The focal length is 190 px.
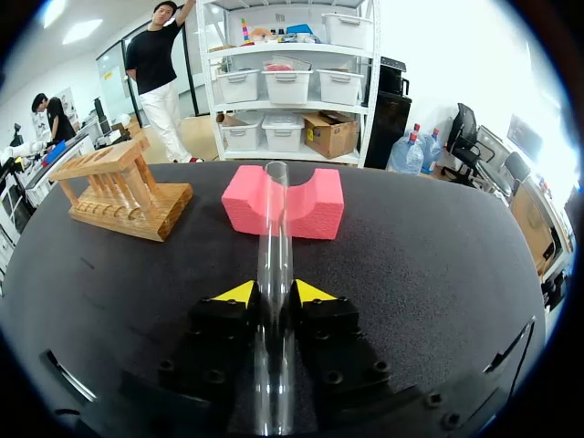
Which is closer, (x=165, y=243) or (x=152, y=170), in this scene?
(x=165, y=243)

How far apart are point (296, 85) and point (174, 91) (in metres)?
1.071

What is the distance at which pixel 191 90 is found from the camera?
8.686 ft

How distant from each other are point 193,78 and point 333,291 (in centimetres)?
370.5

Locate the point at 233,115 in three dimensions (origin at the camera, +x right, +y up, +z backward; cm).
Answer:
(-39.2, 81.3, -144.1)

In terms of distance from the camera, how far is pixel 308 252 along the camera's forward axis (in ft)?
0.462

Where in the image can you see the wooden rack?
[119,187]

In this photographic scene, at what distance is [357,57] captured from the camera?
1.132m

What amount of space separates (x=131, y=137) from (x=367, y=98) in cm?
398.8

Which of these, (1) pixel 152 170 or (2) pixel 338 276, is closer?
(2) pixel 338 276

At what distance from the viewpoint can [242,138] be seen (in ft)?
4.602

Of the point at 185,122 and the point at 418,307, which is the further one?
the point at 185,122

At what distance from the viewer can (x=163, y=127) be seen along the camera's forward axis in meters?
1.290

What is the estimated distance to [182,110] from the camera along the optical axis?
302.8 centimetres

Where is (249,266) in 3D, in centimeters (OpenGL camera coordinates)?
(-2.2, -3.9, -13.4)

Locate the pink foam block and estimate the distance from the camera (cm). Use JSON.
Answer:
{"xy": [320, 205], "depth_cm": 12.4}

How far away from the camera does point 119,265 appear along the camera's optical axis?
0.420 ft

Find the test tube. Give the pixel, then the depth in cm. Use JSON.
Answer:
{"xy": [274, 228], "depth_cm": 11.8}

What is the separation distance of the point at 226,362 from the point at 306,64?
1236 millimetres

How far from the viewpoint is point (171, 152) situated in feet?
5.006
